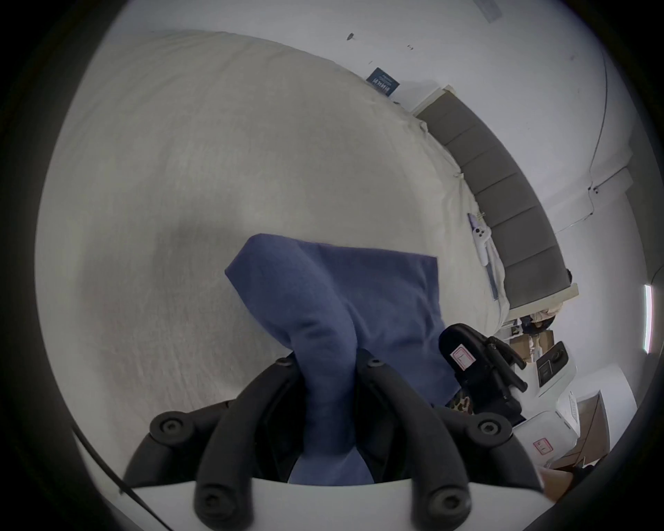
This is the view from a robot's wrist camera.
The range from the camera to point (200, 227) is 113 mm.
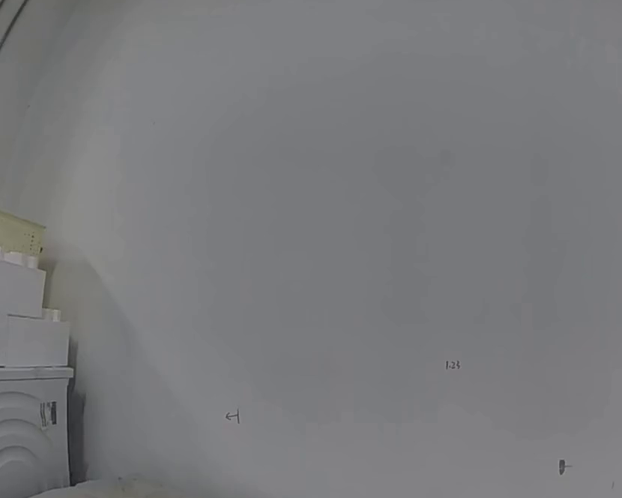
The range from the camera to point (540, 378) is 1013 mm.
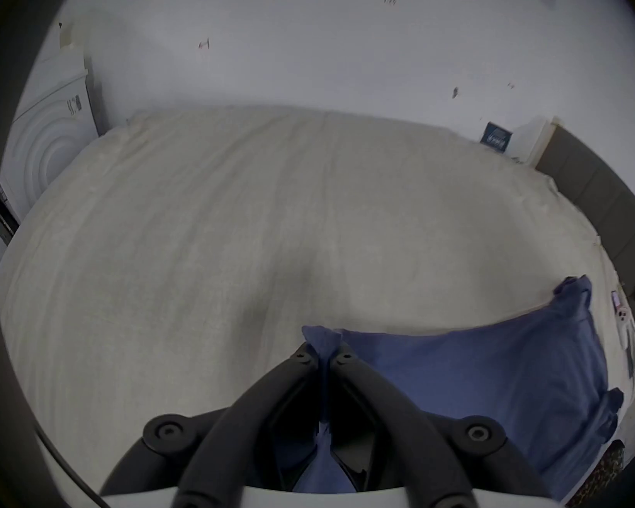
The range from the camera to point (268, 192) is 302 mm.
